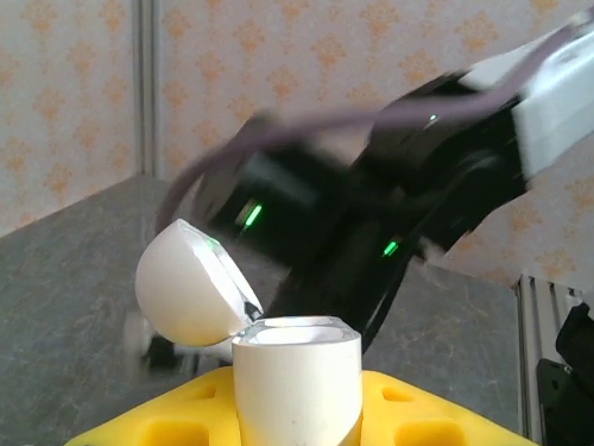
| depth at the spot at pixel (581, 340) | 43.0 cm |
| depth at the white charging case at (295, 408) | 6.6 cm |
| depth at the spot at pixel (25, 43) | 64.2 cm |
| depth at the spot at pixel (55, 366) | 46.8 cm |
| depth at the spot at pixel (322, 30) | 72.8 cm |
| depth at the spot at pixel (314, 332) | 7.8 cm |
